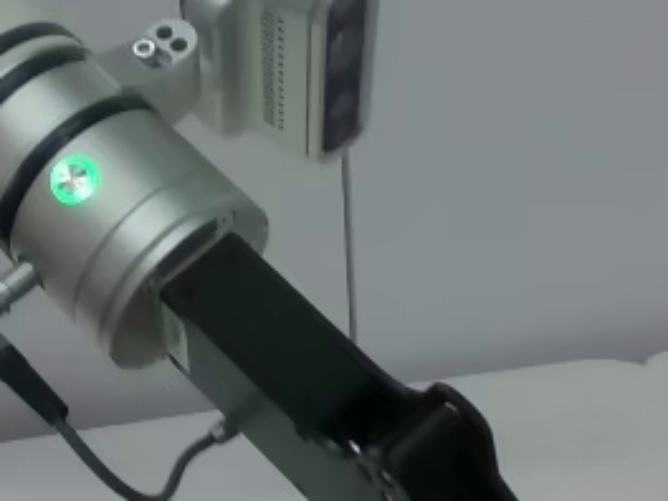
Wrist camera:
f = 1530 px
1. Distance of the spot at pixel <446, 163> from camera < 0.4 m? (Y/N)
N
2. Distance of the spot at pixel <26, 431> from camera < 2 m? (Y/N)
Y
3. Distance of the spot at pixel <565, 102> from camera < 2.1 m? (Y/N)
Y
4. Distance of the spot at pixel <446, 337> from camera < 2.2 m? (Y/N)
Y
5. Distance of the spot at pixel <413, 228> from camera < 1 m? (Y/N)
Y
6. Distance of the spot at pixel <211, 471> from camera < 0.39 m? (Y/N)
N
